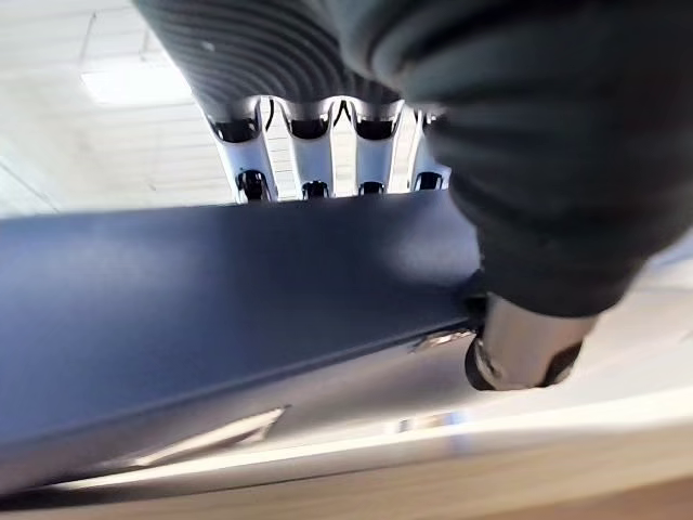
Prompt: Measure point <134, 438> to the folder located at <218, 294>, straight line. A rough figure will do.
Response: 4 centimetres

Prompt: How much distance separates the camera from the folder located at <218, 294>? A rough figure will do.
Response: 9 centimetres

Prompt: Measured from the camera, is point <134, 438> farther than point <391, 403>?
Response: no

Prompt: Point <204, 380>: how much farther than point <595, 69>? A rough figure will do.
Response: 5 centimetres

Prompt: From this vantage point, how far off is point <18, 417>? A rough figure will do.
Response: 8 centimetres

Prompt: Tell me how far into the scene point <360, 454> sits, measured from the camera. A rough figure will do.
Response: 11 centimetres

